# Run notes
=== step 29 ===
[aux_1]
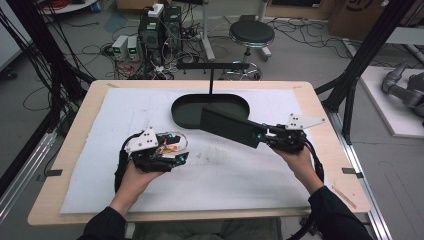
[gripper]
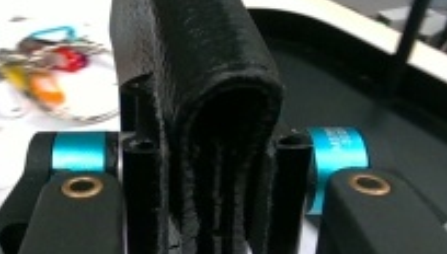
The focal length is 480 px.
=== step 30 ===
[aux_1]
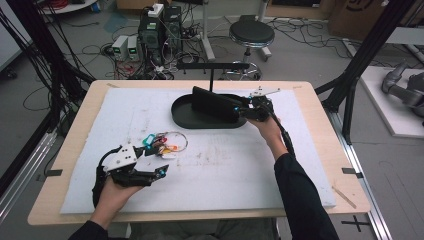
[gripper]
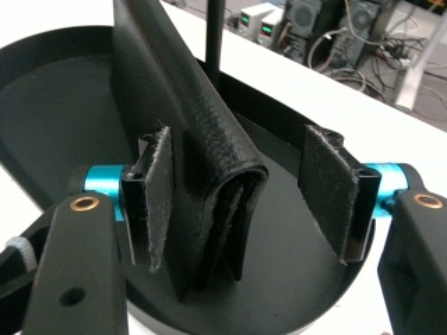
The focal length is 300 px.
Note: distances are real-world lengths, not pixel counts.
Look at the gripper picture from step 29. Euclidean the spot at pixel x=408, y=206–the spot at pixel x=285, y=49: 382 mm
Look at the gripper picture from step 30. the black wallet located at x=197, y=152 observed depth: 96 mm
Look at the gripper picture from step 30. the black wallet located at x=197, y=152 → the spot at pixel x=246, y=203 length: 22 mm
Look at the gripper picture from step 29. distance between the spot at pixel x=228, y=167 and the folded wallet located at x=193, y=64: 21 mm
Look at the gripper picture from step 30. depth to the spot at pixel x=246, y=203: 97 mm
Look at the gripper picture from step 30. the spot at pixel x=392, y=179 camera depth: 82 mm
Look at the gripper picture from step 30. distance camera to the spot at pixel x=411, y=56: 1636 mm
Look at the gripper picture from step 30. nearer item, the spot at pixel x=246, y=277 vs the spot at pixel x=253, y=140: The spot at pixel x=246, y=277
